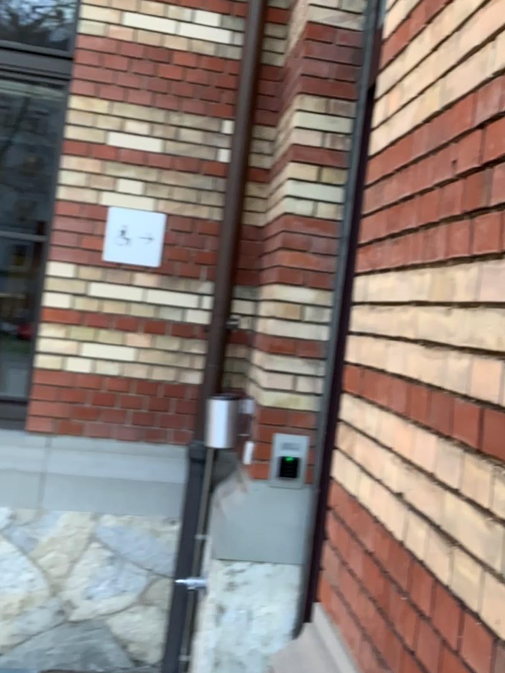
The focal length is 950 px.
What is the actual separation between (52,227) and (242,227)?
0.88m

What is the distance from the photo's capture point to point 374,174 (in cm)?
218

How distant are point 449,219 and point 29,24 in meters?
3.55

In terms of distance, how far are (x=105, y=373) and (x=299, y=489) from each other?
119 cm

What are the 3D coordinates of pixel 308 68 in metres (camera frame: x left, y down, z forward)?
(-0.23, -1.09, 3.77)

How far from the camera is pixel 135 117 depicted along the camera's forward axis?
441 centimetres

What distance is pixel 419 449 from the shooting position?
1622mm

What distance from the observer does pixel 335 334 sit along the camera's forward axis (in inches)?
132

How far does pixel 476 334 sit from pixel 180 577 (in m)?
3.24

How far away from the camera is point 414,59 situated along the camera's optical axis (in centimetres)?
193

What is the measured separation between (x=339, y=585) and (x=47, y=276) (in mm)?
2705

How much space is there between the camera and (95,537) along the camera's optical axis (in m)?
4.36

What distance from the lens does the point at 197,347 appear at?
14.7ft

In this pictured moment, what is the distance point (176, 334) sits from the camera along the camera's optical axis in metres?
4.47

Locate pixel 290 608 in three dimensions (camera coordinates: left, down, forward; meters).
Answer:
(-0.15, 1.04, 3.70)

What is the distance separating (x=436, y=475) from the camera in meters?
1.51

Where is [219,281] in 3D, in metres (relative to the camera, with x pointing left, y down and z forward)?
(0.15, -0.26, 4.49)
